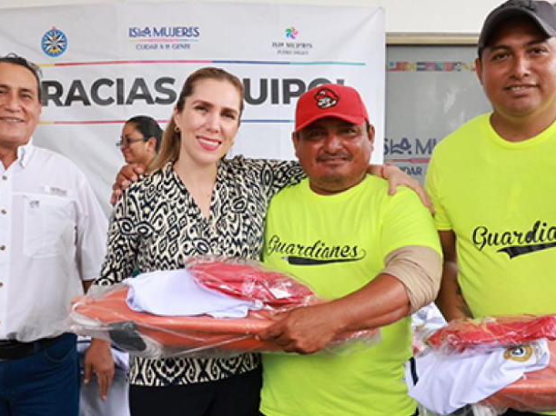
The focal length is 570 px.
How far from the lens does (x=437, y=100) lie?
409cm

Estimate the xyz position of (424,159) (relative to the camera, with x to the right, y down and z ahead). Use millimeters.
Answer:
(1064, -354, 4110)

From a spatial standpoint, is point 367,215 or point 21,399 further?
point 21,399

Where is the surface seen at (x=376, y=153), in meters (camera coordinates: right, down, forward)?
(0.67, -0.37, 3.88)

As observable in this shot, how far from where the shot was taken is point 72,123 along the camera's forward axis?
3828mm

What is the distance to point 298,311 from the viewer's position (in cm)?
111

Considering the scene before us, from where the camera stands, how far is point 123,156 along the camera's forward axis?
152 inches

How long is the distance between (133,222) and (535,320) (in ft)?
3.13

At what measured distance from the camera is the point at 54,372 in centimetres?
185

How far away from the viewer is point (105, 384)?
6.48 ft

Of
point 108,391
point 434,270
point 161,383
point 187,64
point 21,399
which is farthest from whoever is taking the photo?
point 187,64

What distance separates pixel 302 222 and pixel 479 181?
422 millimetres

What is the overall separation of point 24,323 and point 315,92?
119 centimetres

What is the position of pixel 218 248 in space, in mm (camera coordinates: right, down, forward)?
(-147, 101, 1408)

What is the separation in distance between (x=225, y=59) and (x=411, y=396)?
3007 millimetres

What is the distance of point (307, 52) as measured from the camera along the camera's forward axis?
3774mm

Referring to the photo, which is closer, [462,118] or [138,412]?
[138,412]

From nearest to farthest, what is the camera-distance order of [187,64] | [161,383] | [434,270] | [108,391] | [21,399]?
[434,270] → [161,383] → [21,399] → [108,391] → [187,64]

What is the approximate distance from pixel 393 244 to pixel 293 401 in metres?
0.44

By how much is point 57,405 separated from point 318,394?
3.28ft

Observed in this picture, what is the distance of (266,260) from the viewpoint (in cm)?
144

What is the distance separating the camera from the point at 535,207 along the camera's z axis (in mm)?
1232

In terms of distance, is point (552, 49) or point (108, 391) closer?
point (552, 49)
